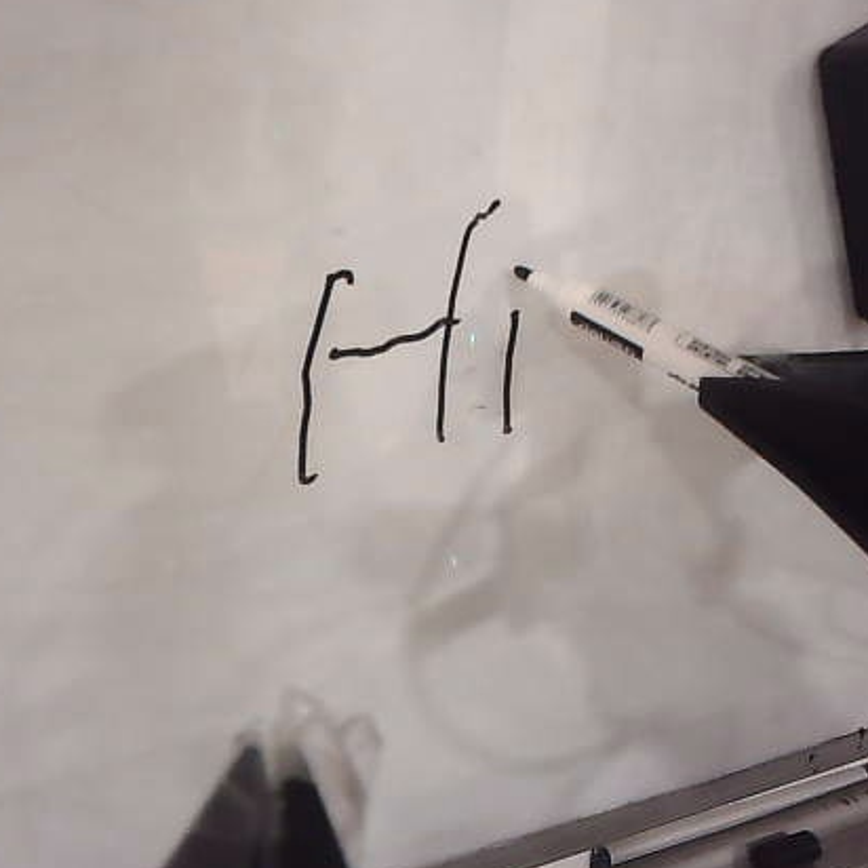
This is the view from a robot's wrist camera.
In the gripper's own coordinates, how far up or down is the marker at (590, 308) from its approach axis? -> It's 0.055 m down in the gripper's frame.
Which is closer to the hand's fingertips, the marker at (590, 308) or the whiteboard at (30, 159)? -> The whiteboard — that one's closer.
